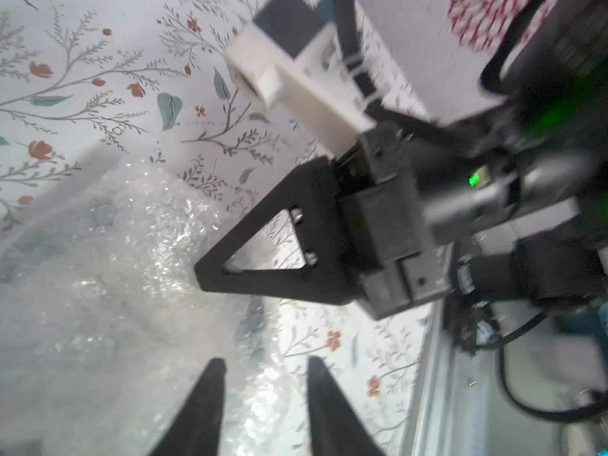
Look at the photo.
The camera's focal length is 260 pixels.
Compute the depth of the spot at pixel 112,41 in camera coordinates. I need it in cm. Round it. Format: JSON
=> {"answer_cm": 17}
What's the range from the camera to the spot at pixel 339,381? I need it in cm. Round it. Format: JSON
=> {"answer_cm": 22}
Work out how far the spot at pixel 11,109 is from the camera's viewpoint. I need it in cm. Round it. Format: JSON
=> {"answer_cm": 13}
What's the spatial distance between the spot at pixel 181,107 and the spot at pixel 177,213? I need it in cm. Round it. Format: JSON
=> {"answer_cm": 9}
